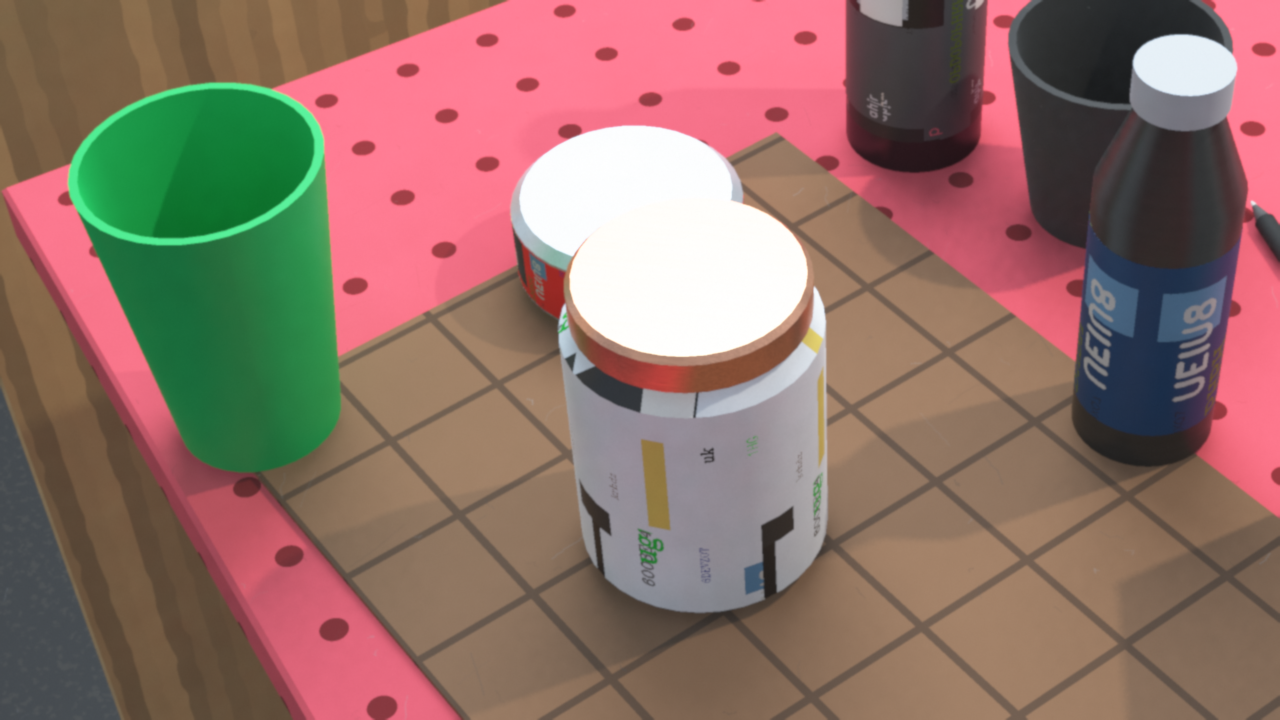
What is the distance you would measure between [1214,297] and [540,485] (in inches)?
9.07

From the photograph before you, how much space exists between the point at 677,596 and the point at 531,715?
59mm

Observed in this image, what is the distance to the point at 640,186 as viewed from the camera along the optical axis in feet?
2.733

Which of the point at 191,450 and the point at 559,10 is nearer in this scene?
the point at 191,450

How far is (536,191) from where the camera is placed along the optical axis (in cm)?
83.5

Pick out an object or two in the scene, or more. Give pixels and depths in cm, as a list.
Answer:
- cup [230,290]: 72.1 cm
- bottle [1161,259]: 70.2 cm

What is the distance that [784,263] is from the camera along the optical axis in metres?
0.680

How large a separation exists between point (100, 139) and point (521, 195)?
0.160 m

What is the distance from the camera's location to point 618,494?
0.699 m

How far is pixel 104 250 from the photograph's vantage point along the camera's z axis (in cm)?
72.0

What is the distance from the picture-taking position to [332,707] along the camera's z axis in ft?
2.352

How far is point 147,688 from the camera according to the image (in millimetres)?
1379

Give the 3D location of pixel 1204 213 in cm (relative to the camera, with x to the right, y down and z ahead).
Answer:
(17.1, -4.4, 69.2)

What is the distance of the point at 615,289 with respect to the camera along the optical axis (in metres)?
0.676

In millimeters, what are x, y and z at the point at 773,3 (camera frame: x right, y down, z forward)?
(57, -152, 974)

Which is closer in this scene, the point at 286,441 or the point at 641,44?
the point at 286,441

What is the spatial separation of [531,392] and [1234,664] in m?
0.258

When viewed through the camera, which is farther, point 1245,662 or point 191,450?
point 191,450
